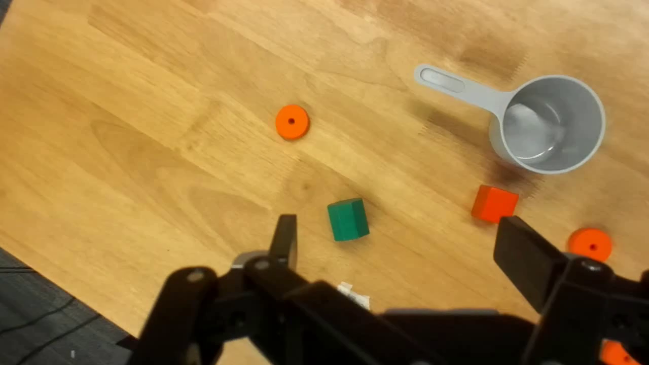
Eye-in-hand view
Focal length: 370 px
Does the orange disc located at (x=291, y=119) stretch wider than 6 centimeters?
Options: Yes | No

No

